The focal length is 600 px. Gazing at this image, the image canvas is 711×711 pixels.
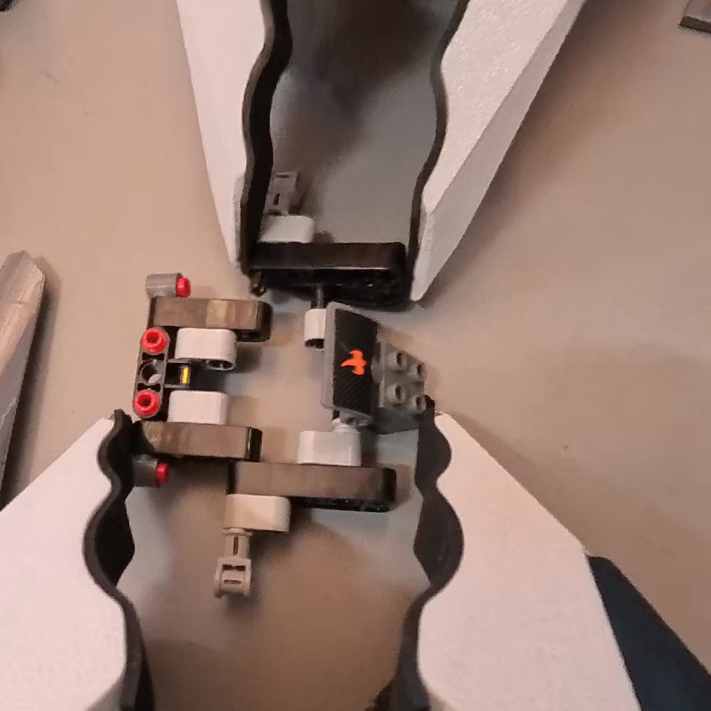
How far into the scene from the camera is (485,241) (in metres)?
0.18

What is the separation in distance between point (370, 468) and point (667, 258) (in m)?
0.10

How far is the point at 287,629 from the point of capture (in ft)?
0.44

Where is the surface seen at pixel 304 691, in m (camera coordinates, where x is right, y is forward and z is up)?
(-0.012, 0.128, -0.079)

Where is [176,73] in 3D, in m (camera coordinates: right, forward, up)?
(-0.058, 0.201, 0.083)

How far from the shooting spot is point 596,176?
0.19 m

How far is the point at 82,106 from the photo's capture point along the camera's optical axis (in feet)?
0.64

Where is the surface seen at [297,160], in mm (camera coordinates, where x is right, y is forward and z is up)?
(-19, 190, 53)

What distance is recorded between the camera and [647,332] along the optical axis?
0.571 feet

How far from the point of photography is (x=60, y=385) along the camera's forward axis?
15.5cm

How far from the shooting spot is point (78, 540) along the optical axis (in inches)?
3.29

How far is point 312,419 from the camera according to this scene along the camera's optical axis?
0.16 m

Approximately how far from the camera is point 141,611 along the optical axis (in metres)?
0.13
